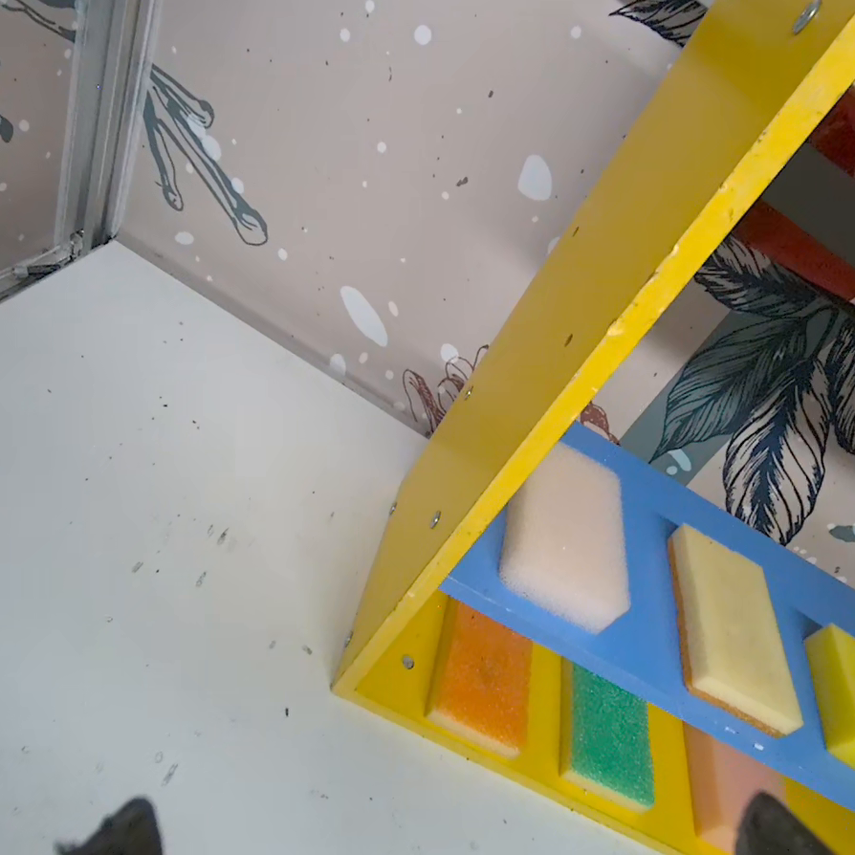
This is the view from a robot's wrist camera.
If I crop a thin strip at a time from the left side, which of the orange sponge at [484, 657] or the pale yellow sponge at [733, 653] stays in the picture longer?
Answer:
the pale yellow sponge
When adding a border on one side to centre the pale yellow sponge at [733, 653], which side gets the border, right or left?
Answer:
right
